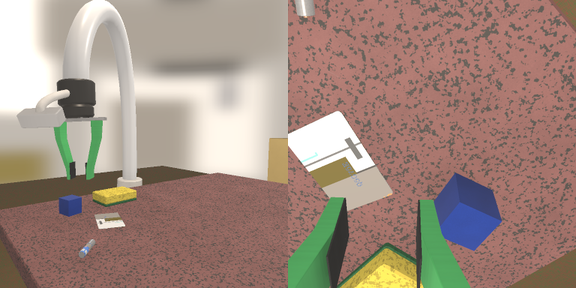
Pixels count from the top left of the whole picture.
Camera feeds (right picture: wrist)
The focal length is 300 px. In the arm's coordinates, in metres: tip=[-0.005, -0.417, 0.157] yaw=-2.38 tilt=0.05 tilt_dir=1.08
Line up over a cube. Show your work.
Cube: at (466, 212)
Where the gripper would land: (398, 127)
Error right in the picture ≈ 0.053 m
Error up in the picture ≈ -0.048 m
Picture right, in the arm's axes = (cos(yaw), sin(yaw)) = (cos(-2.38), sin(-2.38)) = (-0.724, -0.690)
Picture up, in the arm's axes = (-sin(yaw), cos(yaw)) = (0.690, -0.724)
Move = error right · picture right + error up · picture up = 0.053 · (-0.724, -0.690) + (-0.048) · (0.690, -0.724) = (-0.071, -0.002) m
Goal = tip + move = (-0.005, -0.417) + (-0.071, -0.002) = (-0.076, -0.419) m
Length of the move = √((-0.071)² + (-0.002)²) = 0.071 m
Lined up to begin with (within 0.02 m)? 0.071 ≥ 0.02, so no
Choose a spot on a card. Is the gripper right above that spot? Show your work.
Card: at (338, 161)
Where the gripper would land: (398, 127)
Error right in the picture ≈ -0.048 m
Error up in the picture ≈ -0.033 m
Picture right, in the arm's axes = (cos(yaw), sin(yaw)) = (cos(-2.38), sin(-2.38)) = (-0.724, -0.690)
Picture up, in the arm's axes = (-sin(yaw), cos(yaw)) = (0.690, -0.724)
Move = error right · picture right + error up · picture up = -0.048 · (-0.724, -0.690) + (-0.033) · (0.690, -0.724) = (0.012, 0.057) m
Goal = tip + move = (-0.005, -0.417) + (0.012, 0.057) = (0.007, -0.360) m
Length of the move = √(0.012² + 0.057²) = 0.058 m
Lined up (within 0.02 m)? 0.058 ≥ 0.02, so no
